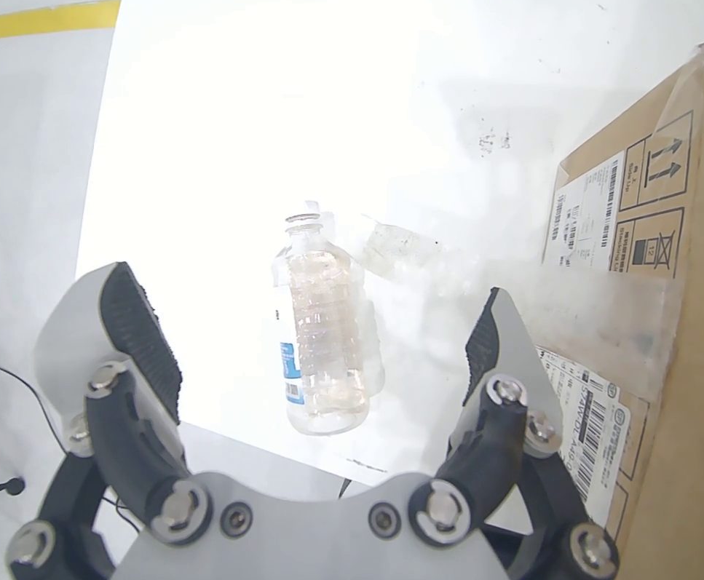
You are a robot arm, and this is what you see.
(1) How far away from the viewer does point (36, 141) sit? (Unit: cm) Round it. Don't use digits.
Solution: One hundred four centimetres
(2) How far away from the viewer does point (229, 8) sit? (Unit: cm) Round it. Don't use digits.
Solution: Thirty-two centimetres
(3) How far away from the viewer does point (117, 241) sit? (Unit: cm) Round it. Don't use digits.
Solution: Thirty-five centimetres
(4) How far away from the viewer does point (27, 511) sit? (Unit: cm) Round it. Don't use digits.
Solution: One hundred ten centimetres
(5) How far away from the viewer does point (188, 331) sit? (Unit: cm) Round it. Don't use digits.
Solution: Thirty-four centimetres
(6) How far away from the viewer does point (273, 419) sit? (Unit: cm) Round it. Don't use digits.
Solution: Thirty-three centimetres
